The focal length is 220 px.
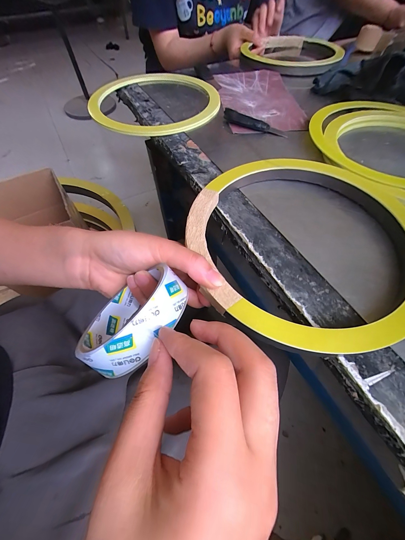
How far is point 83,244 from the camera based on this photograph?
186 mm

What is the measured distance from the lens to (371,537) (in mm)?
604

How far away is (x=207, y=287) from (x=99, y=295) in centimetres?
29.4

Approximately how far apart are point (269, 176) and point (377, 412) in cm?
25.1

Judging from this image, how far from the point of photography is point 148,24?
59.7cm

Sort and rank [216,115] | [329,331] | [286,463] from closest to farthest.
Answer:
[329,331]
[216,115]
[286,463]

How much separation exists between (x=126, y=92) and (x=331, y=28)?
1.020m

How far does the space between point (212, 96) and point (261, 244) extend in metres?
0.336

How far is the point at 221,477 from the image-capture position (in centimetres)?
7.5

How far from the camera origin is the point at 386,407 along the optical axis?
0.505 ft

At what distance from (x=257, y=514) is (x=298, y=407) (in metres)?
0.840

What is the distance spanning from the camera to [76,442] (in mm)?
241

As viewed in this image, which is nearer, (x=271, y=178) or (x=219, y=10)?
(x=271, y=178)

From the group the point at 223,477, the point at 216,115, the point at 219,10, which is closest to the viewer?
the point at 223,477

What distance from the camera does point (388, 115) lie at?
1.181 feet

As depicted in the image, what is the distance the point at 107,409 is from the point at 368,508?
0.845 m

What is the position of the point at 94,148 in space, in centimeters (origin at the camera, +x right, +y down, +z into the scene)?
(-86.5, -96.6, 176.7)

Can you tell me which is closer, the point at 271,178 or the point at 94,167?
the point at 271,178

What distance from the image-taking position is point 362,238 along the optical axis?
0.781 feet

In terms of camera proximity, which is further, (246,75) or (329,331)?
(246,75)

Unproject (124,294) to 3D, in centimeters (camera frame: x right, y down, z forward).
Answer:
(-7.2, 2.3, 20.4)

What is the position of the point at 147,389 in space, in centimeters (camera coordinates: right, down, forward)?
(-2.7, 5.9, 10.9)

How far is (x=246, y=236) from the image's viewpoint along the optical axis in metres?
0.233
